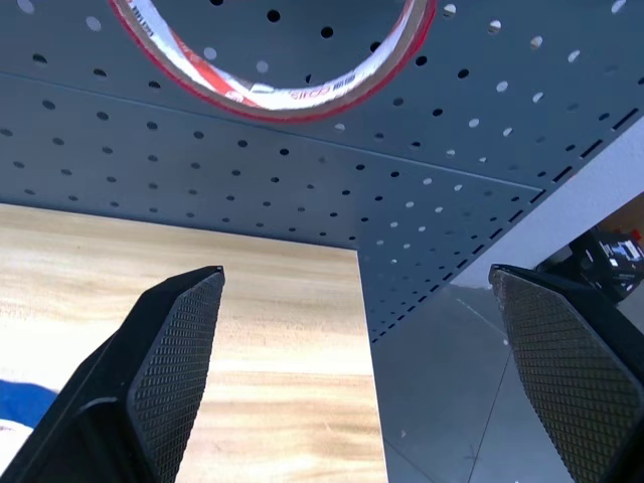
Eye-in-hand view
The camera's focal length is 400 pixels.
From the lens, pixel (554, 344) is about 7.7 centimetres away.
The depth gap between pixel (109, 60) and the farther pixel (163, 237) is 9.6 centimetres.
The camera depth at pixel (282, 36) is 17.4 centimetres.
As for pixel (135, 343) and pixel (82, 48), the farther away is pixel (82, 48).
Relative to the camera, pixel (49, 115) sits at a depth of 21.8 centimetres.
